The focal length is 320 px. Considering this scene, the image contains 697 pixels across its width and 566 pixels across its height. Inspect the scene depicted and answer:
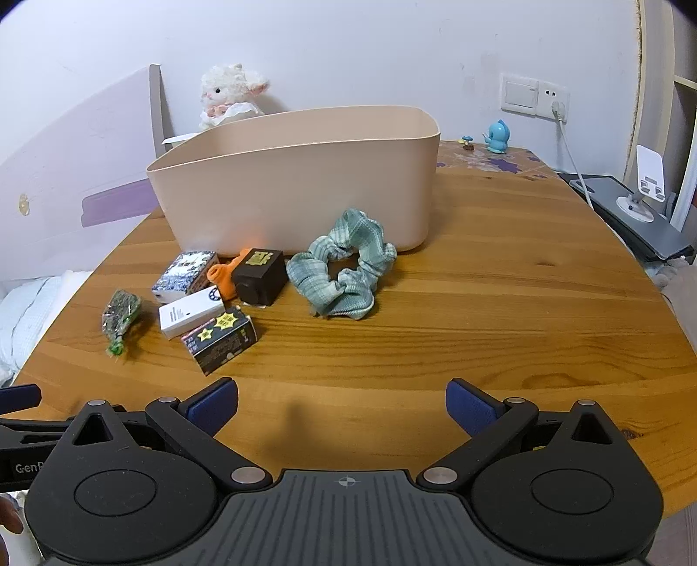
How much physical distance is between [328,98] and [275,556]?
0.75m

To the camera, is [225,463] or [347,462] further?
[347,462]

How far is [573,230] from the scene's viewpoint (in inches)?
13.36

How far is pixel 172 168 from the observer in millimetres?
247

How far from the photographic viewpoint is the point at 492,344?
22.5 centimetres

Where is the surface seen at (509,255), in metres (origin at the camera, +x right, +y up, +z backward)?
(0.167, 0.052, -0.306)

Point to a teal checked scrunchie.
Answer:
(344, 263)

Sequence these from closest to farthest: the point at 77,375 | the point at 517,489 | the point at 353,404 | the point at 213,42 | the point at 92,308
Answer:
the point at 517,489
the point at 353,404
the point at 77,375
the point at 92,308
the point at 213,42

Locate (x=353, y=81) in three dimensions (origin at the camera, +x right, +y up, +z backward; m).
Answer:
(0.011, 0.476, -0.571)

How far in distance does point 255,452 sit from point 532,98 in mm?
796

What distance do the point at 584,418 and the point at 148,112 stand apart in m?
0.88

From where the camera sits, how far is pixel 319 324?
0.26 m

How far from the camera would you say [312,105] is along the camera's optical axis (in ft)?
2.02

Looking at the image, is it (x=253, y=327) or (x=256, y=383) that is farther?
(x=253, y=327)

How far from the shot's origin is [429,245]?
32.6cm

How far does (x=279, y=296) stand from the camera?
284 millimetres

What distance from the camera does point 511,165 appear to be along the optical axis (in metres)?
0.51

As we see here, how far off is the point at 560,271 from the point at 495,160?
356mm
